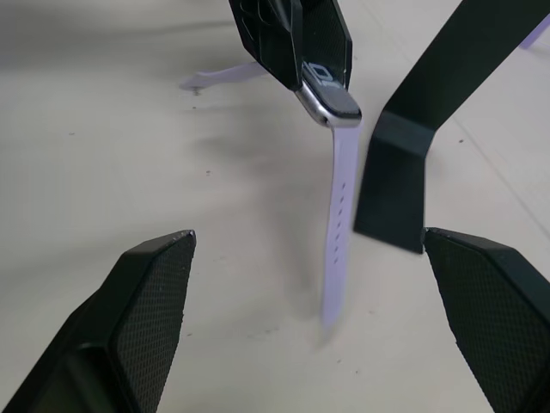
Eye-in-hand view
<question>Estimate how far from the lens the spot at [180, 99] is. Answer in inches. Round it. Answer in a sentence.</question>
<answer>The distance between the lens and the spot at [180, 99] is 10 in.</answer>
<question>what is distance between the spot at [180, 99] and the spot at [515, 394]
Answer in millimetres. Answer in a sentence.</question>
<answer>The distance of the spot at [180, 99] from the spot at [515, 394] is about 259 mm.</answer>
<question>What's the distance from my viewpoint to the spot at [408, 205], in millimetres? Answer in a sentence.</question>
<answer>The estimated depth of the spot at [408, 205] from the camera is 260 mm.</answer>
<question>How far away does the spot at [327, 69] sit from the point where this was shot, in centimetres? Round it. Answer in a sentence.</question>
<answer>The range from the camera to the spot at [327, 69] is 17 cm.</answer>
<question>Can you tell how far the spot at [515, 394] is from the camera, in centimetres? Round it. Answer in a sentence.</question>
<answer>The spot at [515, 394] appears at a camera distance of 7 cm.</answer>
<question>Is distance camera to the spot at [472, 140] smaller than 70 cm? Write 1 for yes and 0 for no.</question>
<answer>1</answer>
